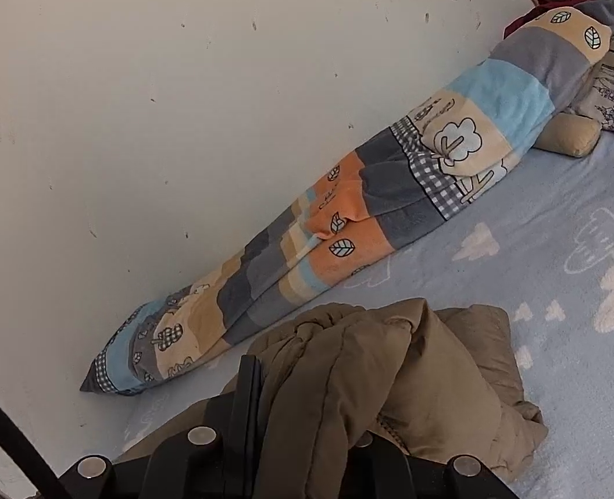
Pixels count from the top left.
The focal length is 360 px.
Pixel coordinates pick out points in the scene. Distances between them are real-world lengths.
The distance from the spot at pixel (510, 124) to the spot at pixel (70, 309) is 56.8 inches.
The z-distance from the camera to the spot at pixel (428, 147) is 26.5 inches.
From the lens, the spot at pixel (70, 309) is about 43.8 inches away.
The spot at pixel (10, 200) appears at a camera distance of 43.6 inches.
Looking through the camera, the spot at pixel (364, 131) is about 43.0 inches away.
